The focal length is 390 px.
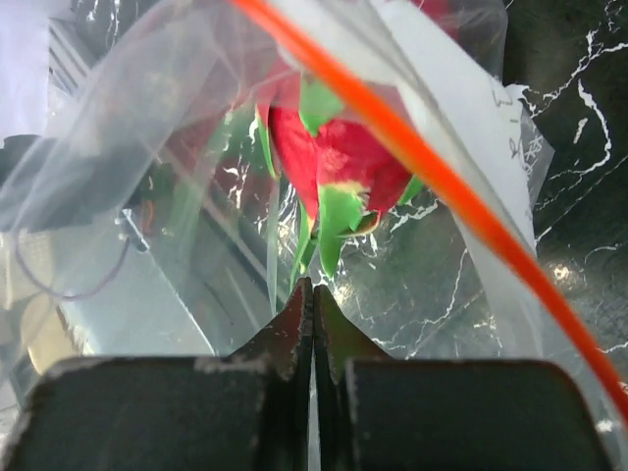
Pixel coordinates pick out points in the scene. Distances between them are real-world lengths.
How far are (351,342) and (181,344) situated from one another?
44.6 cm

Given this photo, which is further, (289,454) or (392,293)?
(392,293)

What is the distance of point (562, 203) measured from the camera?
184 mm

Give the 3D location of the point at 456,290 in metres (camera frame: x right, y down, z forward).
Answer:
(0.083, 0.031, 0.229)

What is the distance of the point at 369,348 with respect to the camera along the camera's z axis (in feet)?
0.275

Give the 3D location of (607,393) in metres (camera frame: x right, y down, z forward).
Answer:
(0.144, 0.076, 0.188)

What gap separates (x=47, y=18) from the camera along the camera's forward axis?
21.48 inches

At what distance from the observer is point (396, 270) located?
254 millimetres

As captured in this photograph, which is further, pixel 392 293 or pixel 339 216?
pixel 392 293

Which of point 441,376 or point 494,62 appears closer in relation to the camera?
point 441,376

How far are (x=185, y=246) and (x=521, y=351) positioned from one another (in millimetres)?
350

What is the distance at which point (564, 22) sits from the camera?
0.169m

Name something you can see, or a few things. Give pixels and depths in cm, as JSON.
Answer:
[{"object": "red-pink toy fruit", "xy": [334, 158], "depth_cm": 15.8}]

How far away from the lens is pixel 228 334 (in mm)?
409

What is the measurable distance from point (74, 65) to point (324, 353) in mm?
623

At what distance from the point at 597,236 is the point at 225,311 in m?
0.331

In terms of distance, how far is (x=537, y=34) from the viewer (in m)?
0.177

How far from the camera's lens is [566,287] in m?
0.190
